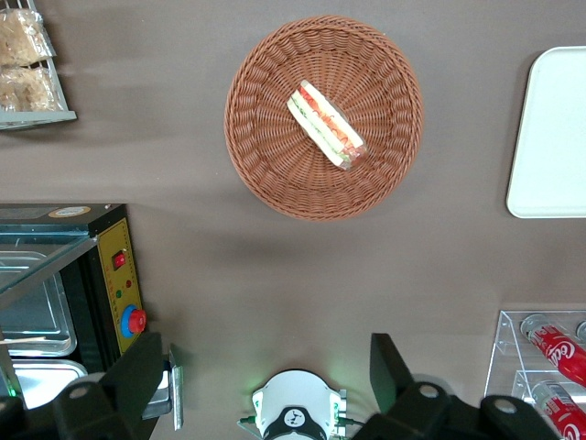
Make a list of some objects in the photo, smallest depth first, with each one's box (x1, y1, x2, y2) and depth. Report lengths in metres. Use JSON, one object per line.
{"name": "wrapped bread", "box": [288, 80, 368, 170], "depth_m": 0.487}
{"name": "wrapped bread", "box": [0, 67, 63, 112], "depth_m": 0.527}
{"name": "black toaster oven", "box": [0, 204, 146, 373], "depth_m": 0.533}
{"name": "round brown wicker basket", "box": [224, 16, 423, 221], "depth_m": 0.537}
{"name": "silver metal tray", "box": [0, 251, 77, 357], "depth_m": 0.558}
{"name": "silver metal tray", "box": [14, 359, 88, 409], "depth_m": 0.580}
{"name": "white rectangular tray", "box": [507, 47, 586, 218], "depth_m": 0.591}
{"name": "red soda bottle", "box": [521, 314, 586, 387], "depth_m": 0.594}
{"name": "red soda bottle", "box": [532, 380, 586, 440], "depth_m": 0.650}
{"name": "clear acrylic bin", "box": [484, 311, 586, 410], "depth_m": 0.718}

